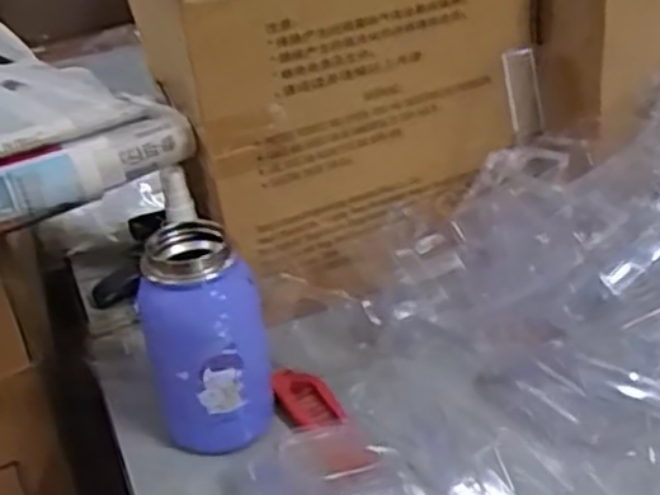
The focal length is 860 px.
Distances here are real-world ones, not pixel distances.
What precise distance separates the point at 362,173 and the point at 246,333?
0.182 metres

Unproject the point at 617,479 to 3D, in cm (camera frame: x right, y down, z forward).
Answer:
(16.9, 13.6, 50.7)

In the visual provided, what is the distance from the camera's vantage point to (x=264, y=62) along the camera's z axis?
23.78 inches

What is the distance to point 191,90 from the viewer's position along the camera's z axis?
0.627 m

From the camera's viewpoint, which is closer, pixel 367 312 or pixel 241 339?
pixel 241 339

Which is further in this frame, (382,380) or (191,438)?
(382,380)

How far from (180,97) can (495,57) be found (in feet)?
0.804

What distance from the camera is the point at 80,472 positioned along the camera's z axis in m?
0.766

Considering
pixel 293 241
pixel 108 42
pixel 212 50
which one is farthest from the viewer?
pixel 108 42

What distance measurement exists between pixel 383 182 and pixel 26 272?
0.982ft

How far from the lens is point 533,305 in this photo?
1.818 feet

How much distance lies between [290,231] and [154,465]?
20.0 cm

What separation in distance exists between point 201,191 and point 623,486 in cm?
36.1

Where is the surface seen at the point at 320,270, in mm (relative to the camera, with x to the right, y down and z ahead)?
(-8, 19, 688)

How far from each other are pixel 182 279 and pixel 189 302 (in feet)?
0.055

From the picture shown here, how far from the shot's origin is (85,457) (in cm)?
75.9

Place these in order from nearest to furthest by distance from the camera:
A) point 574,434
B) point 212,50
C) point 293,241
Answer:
1. point 574,434
2. point 212,50
3. point 293,241

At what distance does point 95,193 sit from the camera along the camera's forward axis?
0.604 meters

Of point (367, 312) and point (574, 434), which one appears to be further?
point (367, 312)

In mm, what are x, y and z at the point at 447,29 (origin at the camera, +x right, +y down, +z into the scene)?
(89, -165, 650)

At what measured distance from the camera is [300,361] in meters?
0.653

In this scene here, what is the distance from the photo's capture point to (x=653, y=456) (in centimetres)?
51.4

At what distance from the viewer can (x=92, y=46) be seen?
156.6 cm
